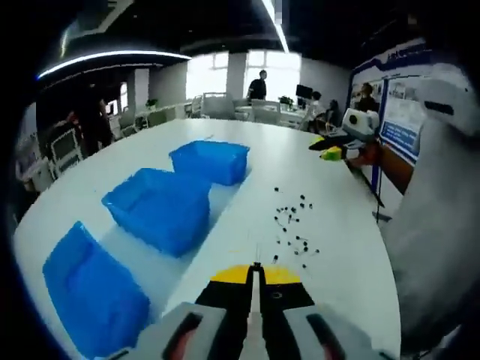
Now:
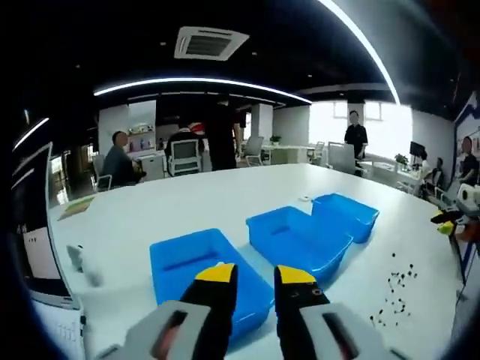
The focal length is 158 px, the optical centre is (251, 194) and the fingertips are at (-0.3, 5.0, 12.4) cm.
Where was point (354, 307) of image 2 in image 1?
[232, 260]
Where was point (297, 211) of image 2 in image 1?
[154, 171]
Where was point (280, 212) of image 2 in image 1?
[136, 178]
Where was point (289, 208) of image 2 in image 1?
[143, 171]
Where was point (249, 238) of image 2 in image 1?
[114, 219]
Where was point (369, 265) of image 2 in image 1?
[246, 207]
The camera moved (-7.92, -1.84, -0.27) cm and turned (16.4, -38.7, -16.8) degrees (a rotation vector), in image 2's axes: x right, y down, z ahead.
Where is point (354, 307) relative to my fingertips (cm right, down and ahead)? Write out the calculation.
Same point in image 1: (232, 260)
Lens distortion: too large to triangulate
Depth by eye ~ 14.5 cm
Right of the camera ~ 14.8 cm
Down from the camera ~ 16.1 cm
Offset = (right, down, depth) - fingertips = (14.8, 16.1, 14.5) - (-0.3, 5.0, 12.4) = (15.1, 11.1, 2.1) cm
Would the fingertips close on that exact spot? no
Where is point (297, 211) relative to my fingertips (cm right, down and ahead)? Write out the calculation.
Same point in image 1: (154, 171)
Lens distortion: too large to triangulate
Depth by eye ~ 33.5 cm
Right of the camera ~ 10.1 cm
Down from the camera ~ 3.6 cm
Offset = (right, down, depth) - fingertips = (10.1, 3.6, 33.5) - (-0.3, 5.0, 12.4) = (10.4, -1.4, 21.1) cm
Would the fingertips close on that exact spot? no
